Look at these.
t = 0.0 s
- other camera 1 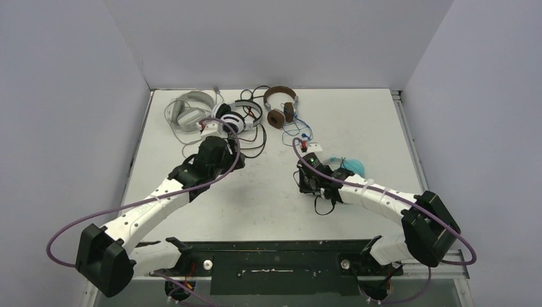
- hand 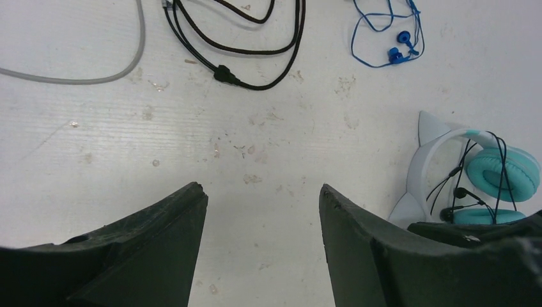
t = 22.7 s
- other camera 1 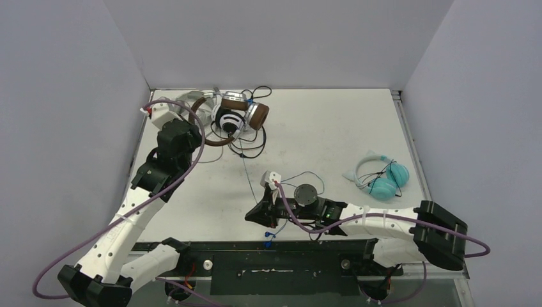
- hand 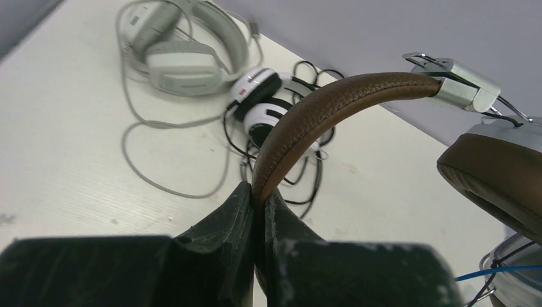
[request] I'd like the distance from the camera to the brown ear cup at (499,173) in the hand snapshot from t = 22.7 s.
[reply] ~13.4cm
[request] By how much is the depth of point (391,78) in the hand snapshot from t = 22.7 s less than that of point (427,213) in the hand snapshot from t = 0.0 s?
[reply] 27.5cm
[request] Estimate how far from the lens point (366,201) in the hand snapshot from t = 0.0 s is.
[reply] ~36.4cm
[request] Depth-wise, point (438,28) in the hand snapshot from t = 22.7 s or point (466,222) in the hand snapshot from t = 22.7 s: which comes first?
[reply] point (438,28) in the hand snapshot from t = 22.7 s
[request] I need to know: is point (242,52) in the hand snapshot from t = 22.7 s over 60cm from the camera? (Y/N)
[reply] N
